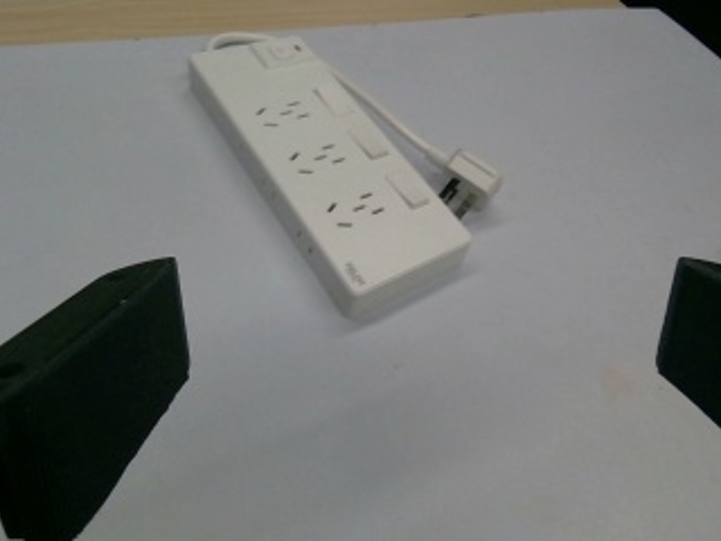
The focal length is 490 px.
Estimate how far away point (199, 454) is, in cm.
21.4
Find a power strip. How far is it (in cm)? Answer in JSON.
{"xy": [381, 237], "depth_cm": 27.3}
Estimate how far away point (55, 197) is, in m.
0.27
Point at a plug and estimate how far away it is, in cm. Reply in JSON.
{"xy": [474, 185], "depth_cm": 30.5}
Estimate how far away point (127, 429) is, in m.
0.07
